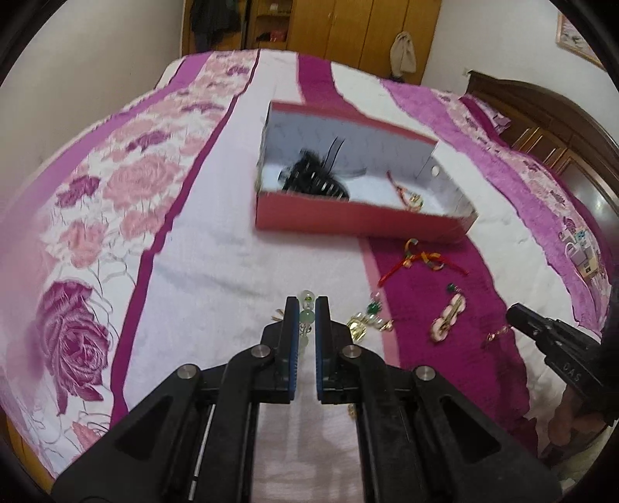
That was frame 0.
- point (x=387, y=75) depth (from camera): 203.4 cm.
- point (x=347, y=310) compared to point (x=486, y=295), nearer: Point (x=347, y=310).
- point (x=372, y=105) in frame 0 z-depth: 76.6 cm.
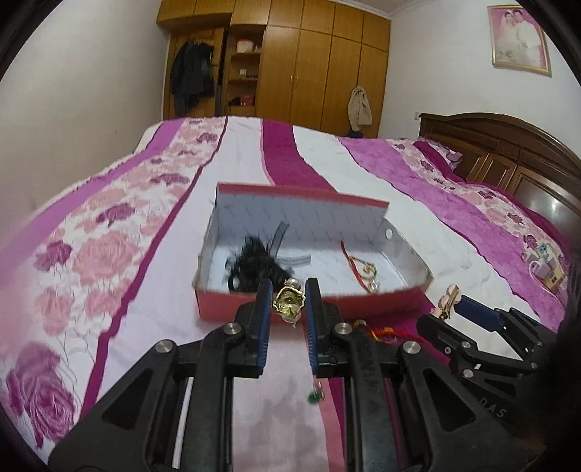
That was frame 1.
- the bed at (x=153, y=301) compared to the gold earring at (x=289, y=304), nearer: The gold earring.
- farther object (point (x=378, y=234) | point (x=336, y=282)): Point (x=378, y=234).
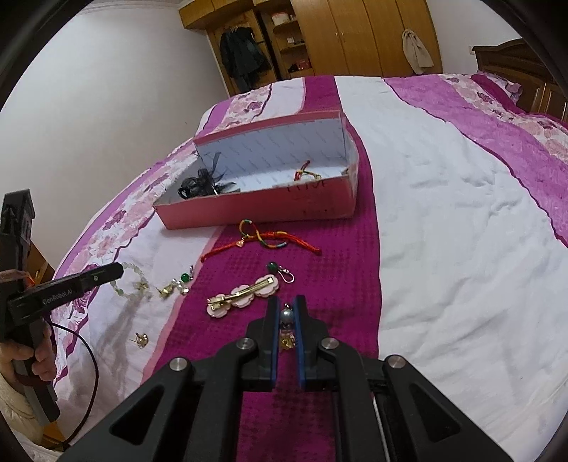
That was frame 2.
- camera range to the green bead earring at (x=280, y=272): 18.7 cm.
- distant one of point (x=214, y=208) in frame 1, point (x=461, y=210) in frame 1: Point (x=461, y=210) in frame 1.
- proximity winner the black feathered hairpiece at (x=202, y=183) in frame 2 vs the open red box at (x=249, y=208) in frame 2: The open red box.
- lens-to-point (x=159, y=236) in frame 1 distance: 29.6 cm.
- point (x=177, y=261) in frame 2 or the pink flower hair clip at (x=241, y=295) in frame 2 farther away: Point (x=177, y=261) in frame 2.
